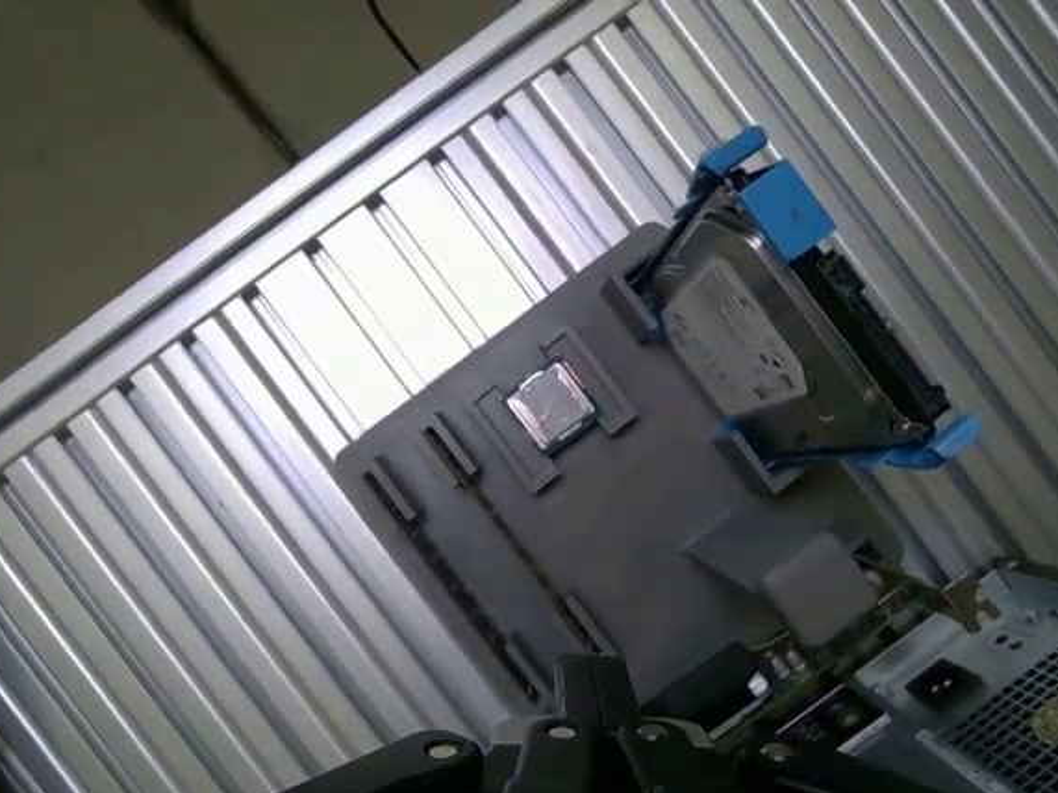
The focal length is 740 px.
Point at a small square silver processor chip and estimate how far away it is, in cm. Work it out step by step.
Position in the image: (551, 406)
Edges: (532, 377), (571, 436)
Size in the image = sqrt((571 - 532)**2 + (436 - 377)**2) = 71 px
Actual size ~ 3.4 cm
Depth = focal length * actual size / size in the image = 740 * 3.4 / 71 = 35.4 cm
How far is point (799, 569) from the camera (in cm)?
23.2
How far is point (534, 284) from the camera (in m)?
0.373
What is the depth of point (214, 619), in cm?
36.9
